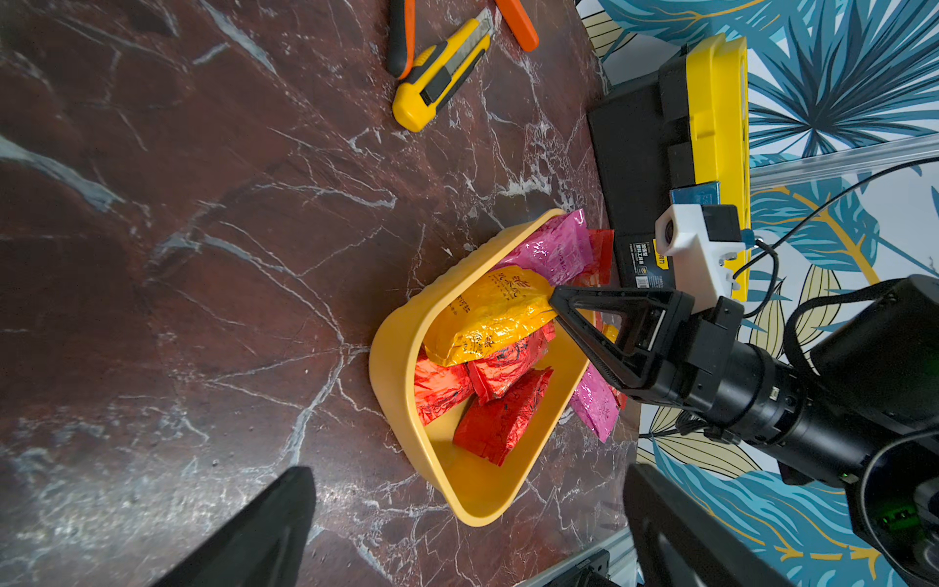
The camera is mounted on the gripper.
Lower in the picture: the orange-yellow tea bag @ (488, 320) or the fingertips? the fingertips
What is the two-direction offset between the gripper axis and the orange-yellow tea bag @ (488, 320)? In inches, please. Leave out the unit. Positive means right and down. [0.6, 1.3]
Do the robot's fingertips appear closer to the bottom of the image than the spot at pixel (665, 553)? no
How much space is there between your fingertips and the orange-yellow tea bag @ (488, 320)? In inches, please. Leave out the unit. 5.5
